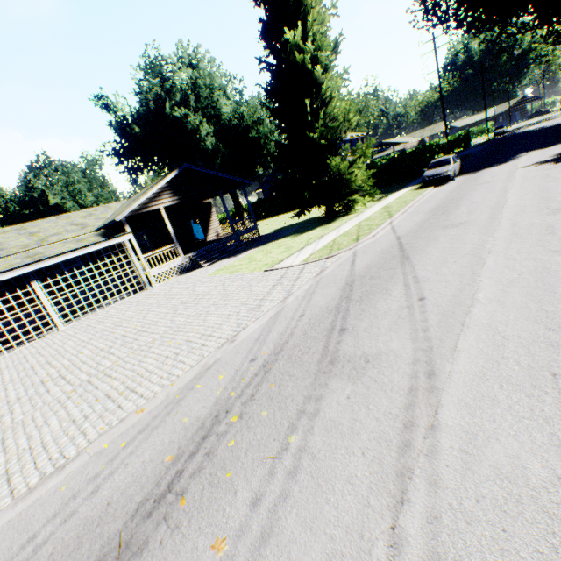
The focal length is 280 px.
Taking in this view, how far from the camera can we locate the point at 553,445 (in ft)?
8.61

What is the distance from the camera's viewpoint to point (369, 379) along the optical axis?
13.7 feet

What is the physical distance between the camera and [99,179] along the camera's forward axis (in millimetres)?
67750

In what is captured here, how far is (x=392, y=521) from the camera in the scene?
97.0 inches

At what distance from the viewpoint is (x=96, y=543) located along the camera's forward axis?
3123mm

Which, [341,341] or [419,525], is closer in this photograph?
[419,525]

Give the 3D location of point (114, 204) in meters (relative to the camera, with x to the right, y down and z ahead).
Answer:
(-14.62, -6.67, 24.69)

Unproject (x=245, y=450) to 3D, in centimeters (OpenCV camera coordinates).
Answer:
(-45, 222, 368)

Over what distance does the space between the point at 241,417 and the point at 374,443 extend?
6.53 feet

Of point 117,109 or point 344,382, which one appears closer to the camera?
point 344,382

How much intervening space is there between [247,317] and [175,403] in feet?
10.4

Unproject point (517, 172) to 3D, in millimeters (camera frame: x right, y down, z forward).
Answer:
(12845, -5864, 15195)

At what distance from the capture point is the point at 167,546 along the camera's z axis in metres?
2.86

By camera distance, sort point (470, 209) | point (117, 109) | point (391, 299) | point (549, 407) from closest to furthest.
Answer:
point (549, 407) < point (391, 299) < point (470, 209) < point (117, 109)

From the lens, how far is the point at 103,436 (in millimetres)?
4914

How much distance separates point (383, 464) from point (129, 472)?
346 centimetres

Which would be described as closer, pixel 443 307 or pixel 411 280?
pixel 443 307

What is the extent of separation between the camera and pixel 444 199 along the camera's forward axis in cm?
1466

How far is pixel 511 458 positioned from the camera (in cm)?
264

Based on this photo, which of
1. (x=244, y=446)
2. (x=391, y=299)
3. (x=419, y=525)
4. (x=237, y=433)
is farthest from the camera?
(x=391, y=299)

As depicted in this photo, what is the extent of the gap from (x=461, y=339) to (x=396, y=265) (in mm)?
4019

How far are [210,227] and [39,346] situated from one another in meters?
16.5

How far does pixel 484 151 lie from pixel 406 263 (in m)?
36.0
